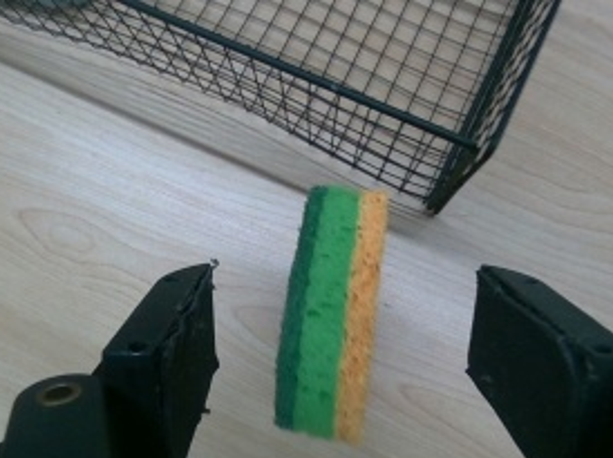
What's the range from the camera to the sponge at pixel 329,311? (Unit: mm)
142 millimeters

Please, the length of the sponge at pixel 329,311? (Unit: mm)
77 millimeters

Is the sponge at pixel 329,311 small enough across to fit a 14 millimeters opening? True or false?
false

